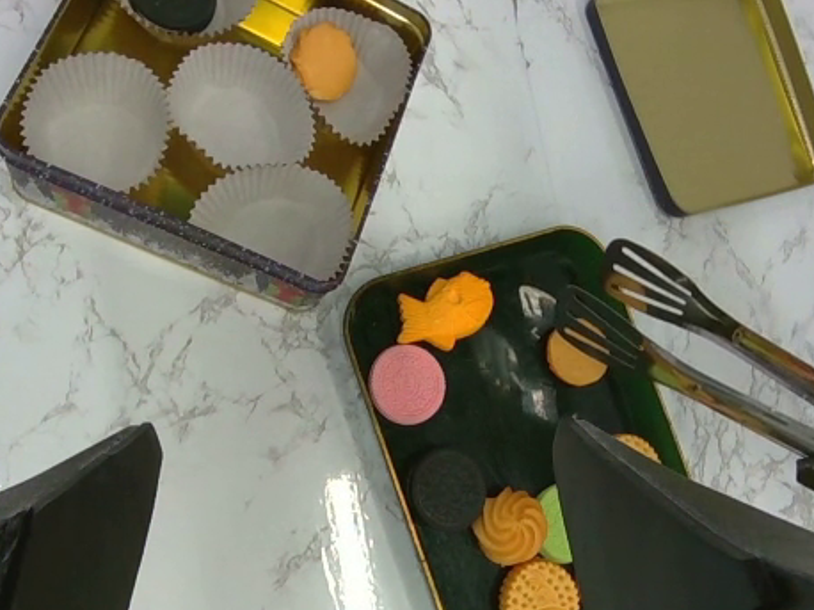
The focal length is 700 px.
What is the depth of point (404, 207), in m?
0.416
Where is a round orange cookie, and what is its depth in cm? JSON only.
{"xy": [537, 593], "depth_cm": 38.3}
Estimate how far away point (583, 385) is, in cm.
42.3
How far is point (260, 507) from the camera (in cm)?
35.9
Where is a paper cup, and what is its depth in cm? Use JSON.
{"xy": [95, 112], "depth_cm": 34.1}
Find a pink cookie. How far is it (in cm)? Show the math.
Pixel: (407, 376)
Edge pixels: (407, 345), (407, 424)
Apparent span = 424 - 345 = 79 px
Physical span ~ 4.3 cm
Distance = focal length * physical span / apparent span = 700 * 4.3 / 79 = 38.1 cm
